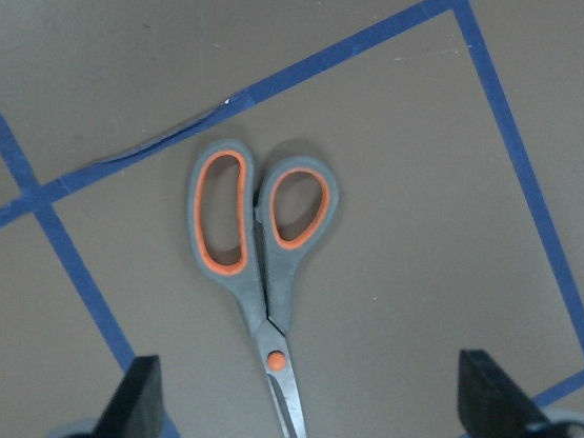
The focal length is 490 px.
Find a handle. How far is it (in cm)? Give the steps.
Pixel: (239, 275)
Opposite edges: (190, 241), (254, 236)
Size in the image = √((254 - 190)² + (241 - 236)²) = 64 px
Actual size ≈ 3.2 cm
Distance = focal length × actual size / size in the image = 490 × 3.2 / 64 = 24.5 cm
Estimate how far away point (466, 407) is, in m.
0.139
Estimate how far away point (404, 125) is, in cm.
25.8
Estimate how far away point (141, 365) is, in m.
0.138
